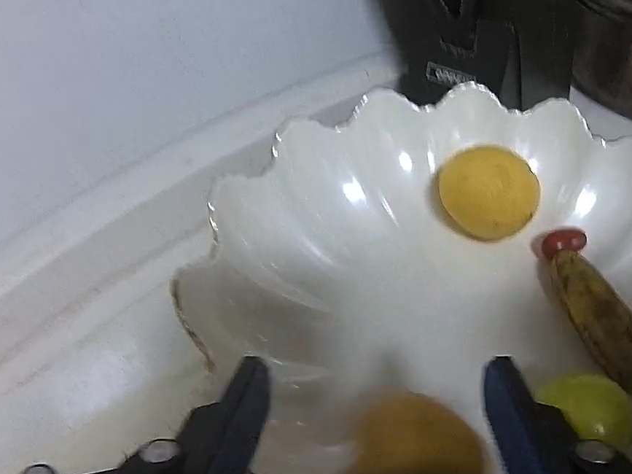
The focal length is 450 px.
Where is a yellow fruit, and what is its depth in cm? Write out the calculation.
Location: (488, 187)
Opposite edges: (460, 151), (518, 229)
Span in the image = √((518 - 460)² + (229 - 151)²) = 97 px
True span ≈ 5.6 cm
Distance = focal length · true span / span in the image = 450 · 5.6 / 97 = 26.0 cm
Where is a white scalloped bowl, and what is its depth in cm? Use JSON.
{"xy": [338, 273], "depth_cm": 25.4}
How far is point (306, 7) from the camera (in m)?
0.284
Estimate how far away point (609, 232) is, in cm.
26.1
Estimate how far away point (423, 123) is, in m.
0.280
